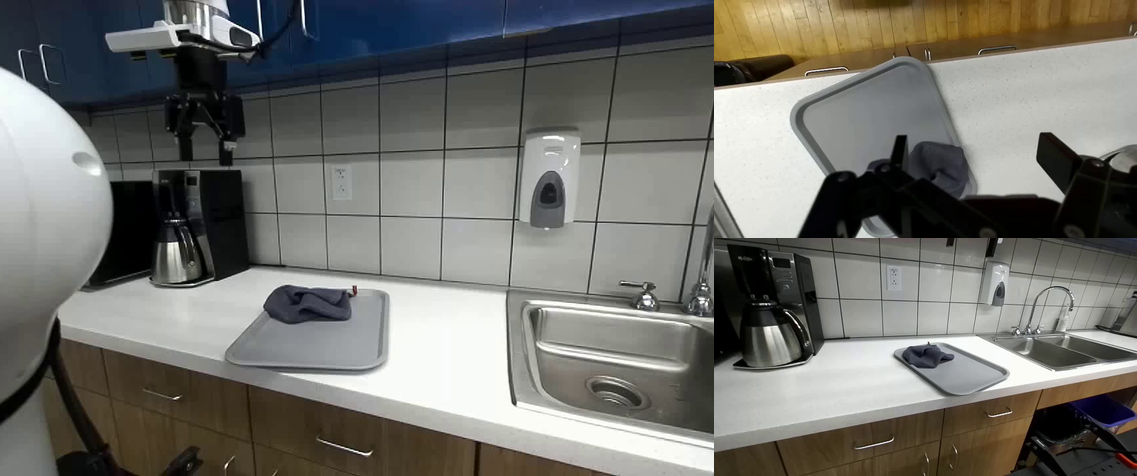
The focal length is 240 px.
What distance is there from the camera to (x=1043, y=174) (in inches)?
24.84

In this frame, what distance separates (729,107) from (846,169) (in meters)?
0.255

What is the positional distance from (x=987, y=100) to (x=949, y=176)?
0.203m

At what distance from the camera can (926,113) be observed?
52.2 centimetres

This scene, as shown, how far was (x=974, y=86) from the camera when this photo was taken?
51.2 centimetres

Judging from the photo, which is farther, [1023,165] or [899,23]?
[899,23]

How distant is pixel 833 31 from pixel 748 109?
2.906 ft

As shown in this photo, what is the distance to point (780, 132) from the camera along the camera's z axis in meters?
0.498

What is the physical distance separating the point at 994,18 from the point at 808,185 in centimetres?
120.4

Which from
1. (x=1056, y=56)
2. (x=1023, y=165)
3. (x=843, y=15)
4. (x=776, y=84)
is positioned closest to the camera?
(x=776, y=84)

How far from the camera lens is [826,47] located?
1259mm

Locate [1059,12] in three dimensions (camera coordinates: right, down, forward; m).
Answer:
(0.728, -0.598, 1.340)

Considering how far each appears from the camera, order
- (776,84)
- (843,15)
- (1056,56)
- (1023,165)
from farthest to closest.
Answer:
(843,15)
(1023,165)
(1056,56)
(776,84)

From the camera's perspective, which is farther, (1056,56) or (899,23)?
(899,23)

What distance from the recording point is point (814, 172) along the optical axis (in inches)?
21.35

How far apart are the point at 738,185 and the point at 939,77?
0.498m

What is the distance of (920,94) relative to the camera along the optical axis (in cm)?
50.3

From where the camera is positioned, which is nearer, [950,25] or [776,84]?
[776,84]

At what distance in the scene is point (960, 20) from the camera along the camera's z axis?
129.1cm

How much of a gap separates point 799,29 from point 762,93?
910mm

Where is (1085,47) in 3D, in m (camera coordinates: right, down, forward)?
(0.331, -0.152, 0.510)

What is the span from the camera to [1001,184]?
2.060ft

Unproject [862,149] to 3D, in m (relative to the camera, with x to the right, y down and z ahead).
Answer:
(-0.144, 0.066, 0.536)
